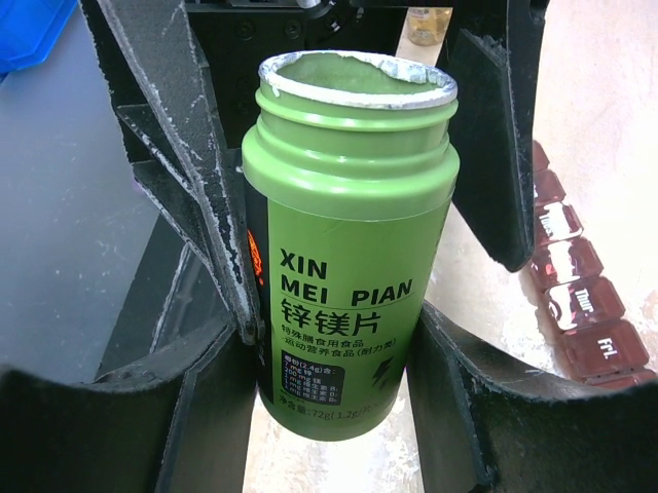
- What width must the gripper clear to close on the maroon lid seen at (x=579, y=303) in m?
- 0.028 m, roughly.
